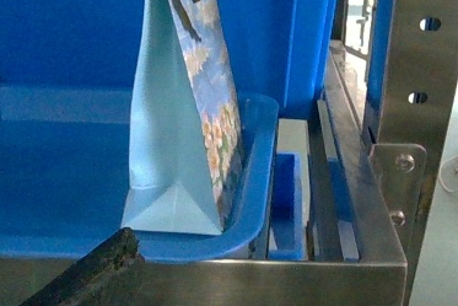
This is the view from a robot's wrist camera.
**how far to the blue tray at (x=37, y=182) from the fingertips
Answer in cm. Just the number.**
29.9

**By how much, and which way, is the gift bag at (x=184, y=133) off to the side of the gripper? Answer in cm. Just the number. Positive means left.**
+7.3

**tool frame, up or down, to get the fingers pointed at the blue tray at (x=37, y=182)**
down

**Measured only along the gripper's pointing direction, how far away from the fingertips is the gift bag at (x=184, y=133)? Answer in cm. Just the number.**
15.5

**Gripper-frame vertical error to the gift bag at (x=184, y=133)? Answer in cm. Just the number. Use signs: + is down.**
+6.4

